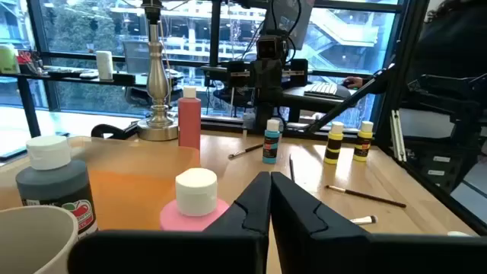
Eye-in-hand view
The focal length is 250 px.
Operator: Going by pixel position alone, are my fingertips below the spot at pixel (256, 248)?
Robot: no
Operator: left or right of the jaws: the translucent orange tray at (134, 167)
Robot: left
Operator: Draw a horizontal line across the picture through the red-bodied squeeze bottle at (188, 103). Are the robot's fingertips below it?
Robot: yes
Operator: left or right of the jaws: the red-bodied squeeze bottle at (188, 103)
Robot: left
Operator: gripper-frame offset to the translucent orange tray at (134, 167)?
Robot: 23.3 cm left, then 16.4 cm down, then 34.1 cm forward
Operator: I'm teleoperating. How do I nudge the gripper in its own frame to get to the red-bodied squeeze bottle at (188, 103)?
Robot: 12.8 cm left, then 4.5 cm down, then 39.5 cm forward
